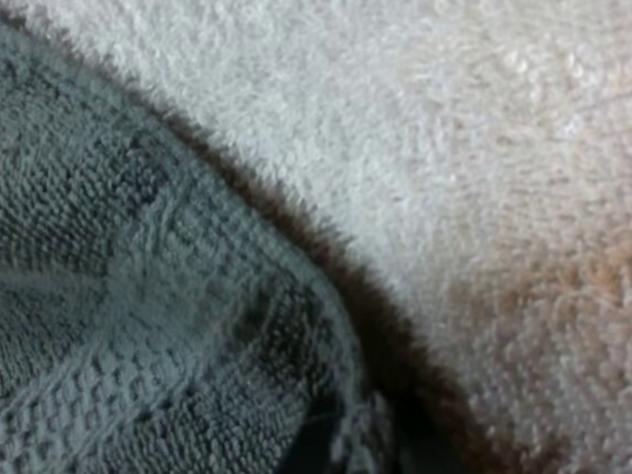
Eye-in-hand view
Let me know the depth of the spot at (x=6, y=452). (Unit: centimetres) It's roughly 15.4 centimetres from the lens.
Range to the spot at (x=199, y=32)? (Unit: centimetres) Close to 13.0 centimetres.
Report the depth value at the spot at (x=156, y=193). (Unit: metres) Maybe 0.140 metres.
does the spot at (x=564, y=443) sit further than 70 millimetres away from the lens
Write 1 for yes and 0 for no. 1
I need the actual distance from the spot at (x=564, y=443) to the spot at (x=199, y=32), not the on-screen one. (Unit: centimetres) Around 9.7 centimetres.
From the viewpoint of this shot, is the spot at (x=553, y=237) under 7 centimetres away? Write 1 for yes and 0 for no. 0
